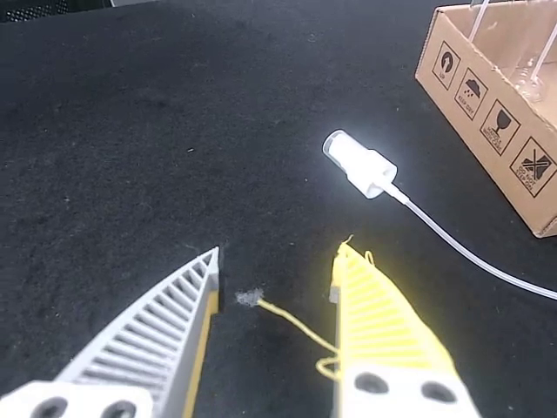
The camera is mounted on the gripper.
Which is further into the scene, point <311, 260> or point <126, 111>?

point <126, 111>

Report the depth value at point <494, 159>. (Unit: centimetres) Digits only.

21.8

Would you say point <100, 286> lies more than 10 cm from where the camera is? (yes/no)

yes

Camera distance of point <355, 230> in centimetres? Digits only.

20.5

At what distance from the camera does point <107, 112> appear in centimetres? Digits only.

26.3

